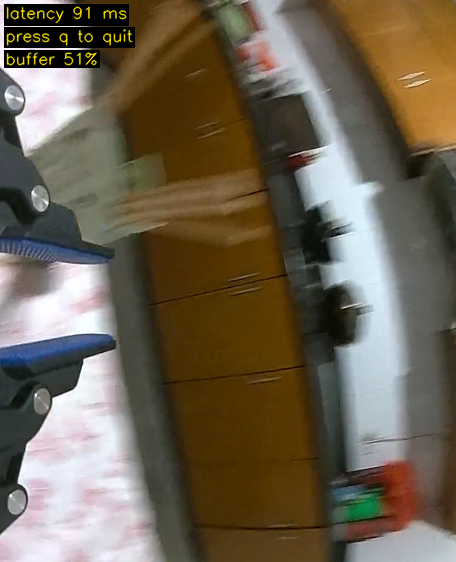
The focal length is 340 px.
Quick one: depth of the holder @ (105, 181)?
26 cm.
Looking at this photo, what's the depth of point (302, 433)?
132 cm.
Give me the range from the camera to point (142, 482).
127 cm.
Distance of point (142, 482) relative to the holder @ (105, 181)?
144 cm.
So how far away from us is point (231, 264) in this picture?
148 cm.
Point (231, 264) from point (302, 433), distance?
80 cm.
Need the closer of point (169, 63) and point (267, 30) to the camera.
Point (169, 63).
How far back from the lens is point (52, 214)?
9 cm.
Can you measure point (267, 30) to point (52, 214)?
282 cm.
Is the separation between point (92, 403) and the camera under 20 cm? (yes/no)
No.
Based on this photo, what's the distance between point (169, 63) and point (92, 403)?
193 cm.
